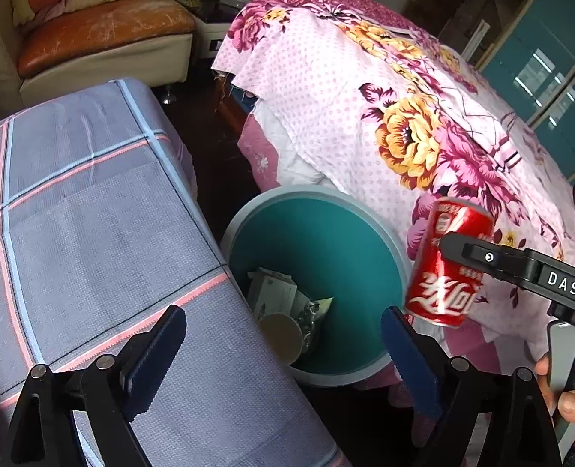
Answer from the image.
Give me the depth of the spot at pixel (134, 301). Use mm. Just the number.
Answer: 149
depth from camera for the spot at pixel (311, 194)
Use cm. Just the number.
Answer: 33.4
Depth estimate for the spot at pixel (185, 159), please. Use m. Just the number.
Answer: 0.420
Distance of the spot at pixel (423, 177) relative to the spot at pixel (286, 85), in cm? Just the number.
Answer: 27.7
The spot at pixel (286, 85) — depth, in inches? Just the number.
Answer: 16.0
